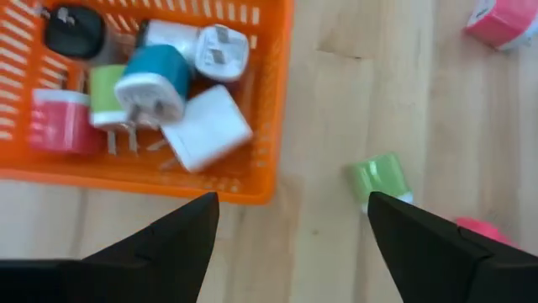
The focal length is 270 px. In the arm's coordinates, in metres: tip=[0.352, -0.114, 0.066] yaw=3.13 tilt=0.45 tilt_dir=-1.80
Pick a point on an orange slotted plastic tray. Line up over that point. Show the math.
Orange slotted plastic tray: pixel (241, 176)
Where the gripper would land: (275, 192)
Offset right in the picture ≈ -0.022 m
Offset up in the picture ≈ 0.011 m
Picture right, in the arm's axes = (cos(yaw), sin(yaw)) = (cos(3.13), sin(3.13)) = (-1.000, 0.012)
Picture up, in the arm's axes = (-sin(yaw), cos(yaw)) = (-0.012, -1.000)
Move = offset right × picture right + offset up × picture up = -0.022 × (-1.000, 0.012) + 0.011 × (-0.012, -1.000) = (0.022, -0.011) m
New position = tip + move = (0.352, -0.114) + (0.022, -0.011) = (0.374, -0.125) m
Distance to move = √(0.022² + (-0.011)²) = 0.025 m
Lined up to begin with (within 0.02 m)? 0.025 ≥ 0.02, so no
